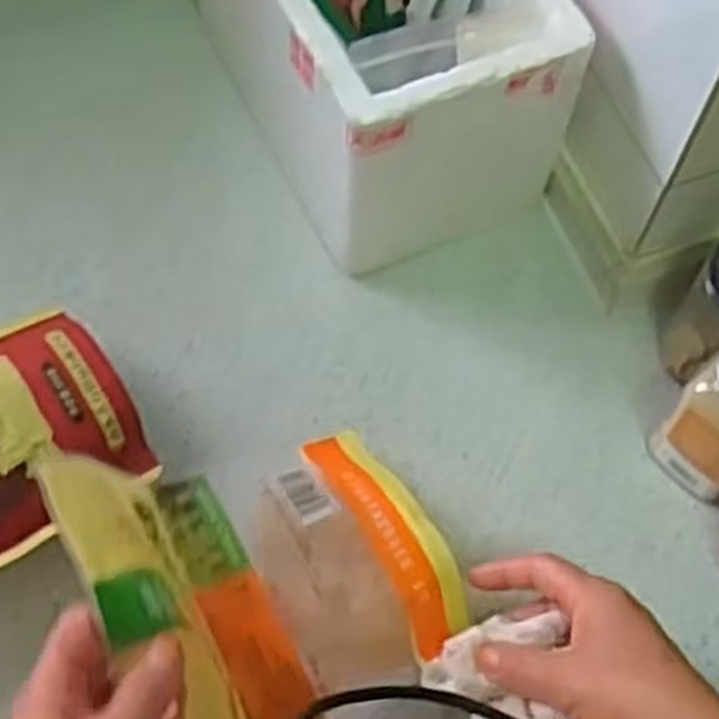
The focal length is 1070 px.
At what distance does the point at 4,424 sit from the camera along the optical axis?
573 mm

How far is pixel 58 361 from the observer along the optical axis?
0.60 meters

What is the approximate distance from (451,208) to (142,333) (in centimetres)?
21.2

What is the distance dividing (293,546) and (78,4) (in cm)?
45.5

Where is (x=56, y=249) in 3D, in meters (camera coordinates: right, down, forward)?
(-0.196, -0.071, 0.685)

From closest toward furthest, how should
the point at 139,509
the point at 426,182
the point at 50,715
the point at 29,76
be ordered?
1. the point at 50,715
2. the point at 139,509
3. the point at 426,182
4. the point at 29,76

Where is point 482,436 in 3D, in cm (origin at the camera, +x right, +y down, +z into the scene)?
(7.2, 4.5, 63.9)

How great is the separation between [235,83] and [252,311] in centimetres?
18.2

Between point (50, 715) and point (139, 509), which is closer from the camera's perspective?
point (50, 715)

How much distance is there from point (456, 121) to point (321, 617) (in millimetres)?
320

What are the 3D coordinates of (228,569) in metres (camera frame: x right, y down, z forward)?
(-0.066, 0.105, 0.548)

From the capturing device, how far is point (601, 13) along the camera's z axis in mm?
589

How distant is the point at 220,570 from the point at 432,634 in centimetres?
11.1

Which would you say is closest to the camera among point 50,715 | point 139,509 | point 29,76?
point 50,715

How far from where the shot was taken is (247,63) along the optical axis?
727mm

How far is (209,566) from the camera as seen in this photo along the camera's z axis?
0.55 meters

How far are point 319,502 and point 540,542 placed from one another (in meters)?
0.13

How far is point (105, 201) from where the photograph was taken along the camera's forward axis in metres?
0.71

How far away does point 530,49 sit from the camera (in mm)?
572

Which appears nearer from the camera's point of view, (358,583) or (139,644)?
(139,644)

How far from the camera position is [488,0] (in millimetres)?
622

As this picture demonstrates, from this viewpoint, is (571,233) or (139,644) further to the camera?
(571,233)

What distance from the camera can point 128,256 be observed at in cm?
68.7
